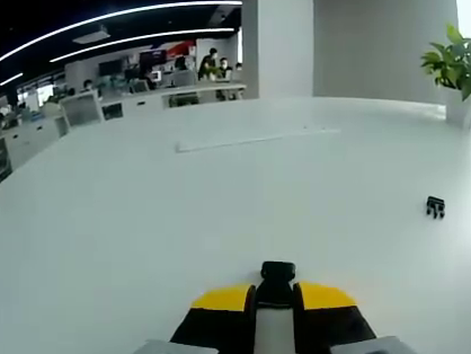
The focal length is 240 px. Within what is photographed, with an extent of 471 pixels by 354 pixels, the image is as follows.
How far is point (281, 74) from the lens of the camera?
90.90 inches

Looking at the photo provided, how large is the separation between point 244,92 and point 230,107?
2228 millimetres

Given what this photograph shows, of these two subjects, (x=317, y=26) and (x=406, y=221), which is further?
(x=317, y=26)

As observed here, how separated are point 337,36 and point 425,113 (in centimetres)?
223.1

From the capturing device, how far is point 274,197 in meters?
0.212

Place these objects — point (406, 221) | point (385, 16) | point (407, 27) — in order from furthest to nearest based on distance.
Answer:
point (385, 16) → point (407, 27) → point (406, 221)

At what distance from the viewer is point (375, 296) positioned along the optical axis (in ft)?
0.338

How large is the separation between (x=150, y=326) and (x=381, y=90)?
255.8cm

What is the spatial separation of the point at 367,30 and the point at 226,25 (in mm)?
3546

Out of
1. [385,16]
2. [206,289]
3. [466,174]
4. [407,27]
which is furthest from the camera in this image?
[385,16]

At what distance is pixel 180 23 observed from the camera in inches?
170.31

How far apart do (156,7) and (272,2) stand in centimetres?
270.6

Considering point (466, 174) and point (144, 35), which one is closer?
point (466, 174)

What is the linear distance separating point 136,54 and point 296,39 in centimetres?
378.9

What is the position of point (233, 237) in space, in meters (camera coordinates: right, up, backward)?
(-0.002, -0.043, -0.167)

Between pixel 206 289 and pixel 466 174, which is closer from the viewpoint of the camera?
pixel 206 289

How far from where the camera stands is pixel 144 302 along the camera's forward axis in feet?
0.380

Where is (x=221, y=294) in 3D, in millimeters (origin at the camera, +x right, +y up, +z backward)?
(-7, -50, -94)

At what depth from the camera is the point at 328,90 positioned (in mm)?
2751

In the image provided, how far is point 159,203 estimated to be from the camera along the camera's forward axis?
21.6 cm

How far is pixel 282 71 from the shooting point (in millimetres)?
2293

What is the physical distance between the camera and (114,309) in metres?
0.110

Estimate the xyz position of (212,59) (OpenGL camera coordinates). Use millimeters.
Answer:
(-552, 2496, -4647)
